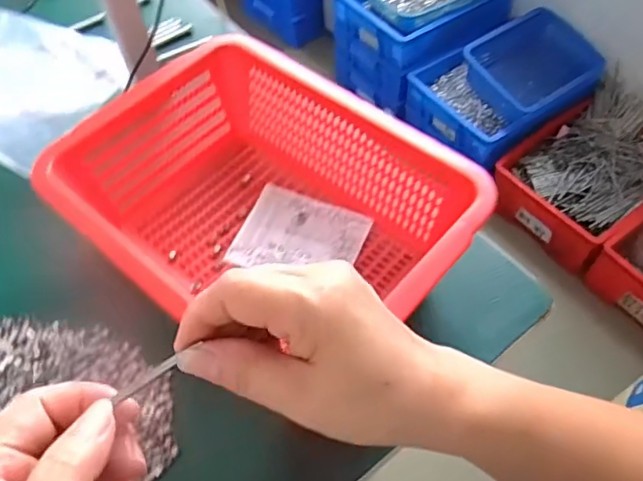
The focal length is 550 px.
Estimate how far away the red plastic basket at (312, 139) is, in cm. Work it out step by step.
Opposite edges: (31, 186), (496, 186)
Physical span ≈ 38.3 cm
Span in the image = 496 - 31 = 465 px
Depth = focal length × physical span / span in the image = 550 × 38.3 / 465 = 45.3 cm
